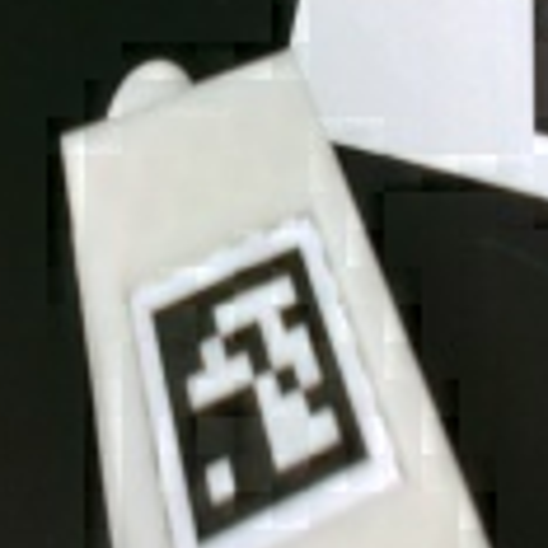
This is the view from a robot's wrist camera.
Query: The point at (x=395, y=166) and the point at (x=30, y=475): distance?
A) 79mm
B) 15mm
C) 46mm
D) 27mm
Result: A) 79mm
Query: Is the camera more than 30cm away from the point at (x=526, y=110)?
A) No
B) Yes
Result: A) No
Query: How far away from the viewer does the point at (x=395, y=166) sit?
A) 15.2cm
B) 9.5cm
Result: A) 15.2cm
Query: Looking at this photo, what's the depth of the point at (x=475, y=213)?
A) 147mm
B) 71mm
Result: A) 147mm
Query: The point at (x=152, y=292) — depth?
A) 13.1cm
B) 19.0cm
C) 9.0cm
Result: C) 9.0cm
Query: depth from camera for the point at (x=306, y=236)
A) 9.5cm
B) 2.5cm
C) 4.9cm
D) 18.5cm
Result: A) 9.5cm
